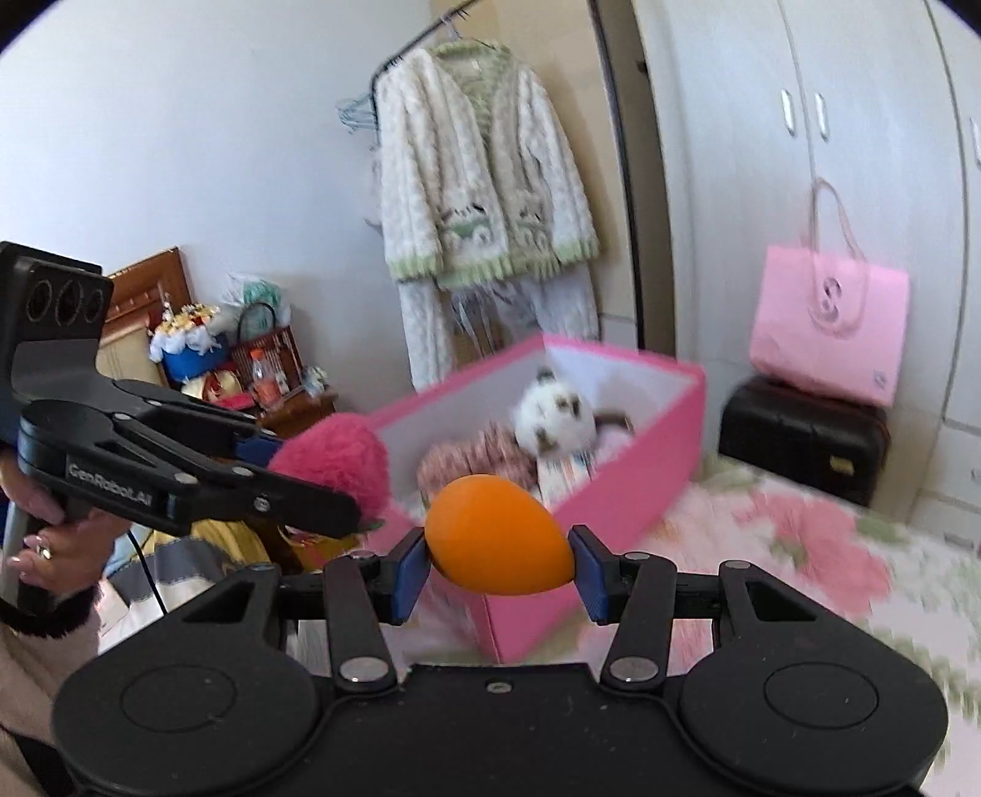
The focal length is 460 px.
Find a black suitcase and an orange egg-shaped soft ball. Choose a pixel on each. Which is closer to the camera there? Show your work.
Black suitcase: at (822, 444), depth ≈ 68.3 cm
Orange egg-shaped soft ball: at (492, 537), depth ≈ 13.1 cm
Compare the depths: 13.1 < 68.3
Closer: orange egg-shaped soft ball
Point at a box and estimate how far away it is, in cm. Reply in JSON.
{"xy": [659, 391], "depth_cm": 42.8}
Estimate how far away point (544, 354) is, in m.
0.521
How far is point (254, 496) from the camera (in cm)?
13.7
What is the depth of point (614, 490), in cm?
30.2
